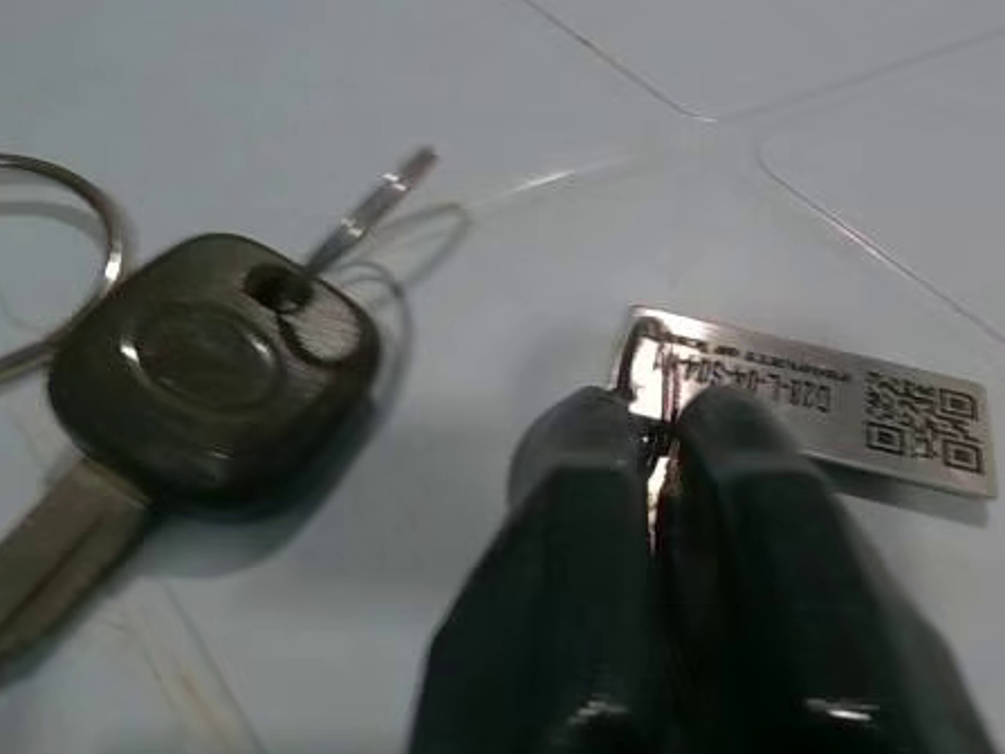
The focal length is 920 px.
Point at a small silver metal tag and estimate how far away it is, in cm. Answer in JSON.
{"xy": [810, 398], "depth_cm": 11.7}
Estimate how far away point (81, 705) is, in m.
0.090
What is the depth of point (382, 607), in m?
0.098
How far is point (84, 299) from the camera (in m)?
0.123
